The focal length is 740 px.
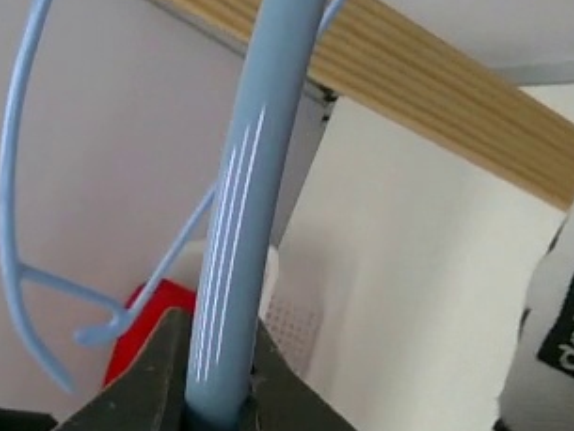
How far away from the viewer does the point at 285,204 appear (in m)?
1.026

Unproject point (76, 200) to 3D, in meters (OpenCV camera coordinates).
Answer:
(-0.263, -0.019, 0.904)

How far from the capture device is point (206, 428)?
9.1cm

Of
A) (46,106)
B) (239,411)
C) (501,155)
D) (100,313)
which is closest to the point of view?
(239,411)

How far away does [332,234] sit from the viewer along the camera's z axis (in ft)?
2.930

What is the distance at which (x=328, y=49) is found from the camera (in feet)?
1.157

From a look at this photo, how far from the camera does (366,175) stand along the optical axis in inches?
34.91

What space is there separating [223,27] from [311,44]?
9.75 inches

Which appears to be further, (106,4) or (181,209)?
(181,209)

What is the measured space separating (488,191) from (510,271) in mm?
95

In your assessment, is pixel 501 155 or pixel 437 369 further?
pixel 437 369

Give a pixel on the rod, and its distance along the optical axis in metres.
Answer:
(281,32), 0.091 metres

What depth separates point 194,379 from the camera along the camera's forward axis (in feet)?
0.317

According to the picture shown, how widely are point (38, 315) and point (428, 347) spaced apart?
480 mm

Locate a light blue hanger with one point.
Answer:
(281,81)

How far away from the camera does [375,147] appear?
0.892 meters

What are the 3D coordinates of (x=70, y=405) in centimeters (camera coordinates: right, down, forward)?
(-27.9, 24.5, 93.1)

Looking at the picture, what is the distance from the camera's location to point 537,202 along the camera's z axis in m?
0.675

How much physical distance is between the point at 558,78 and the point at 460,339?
0.266 m
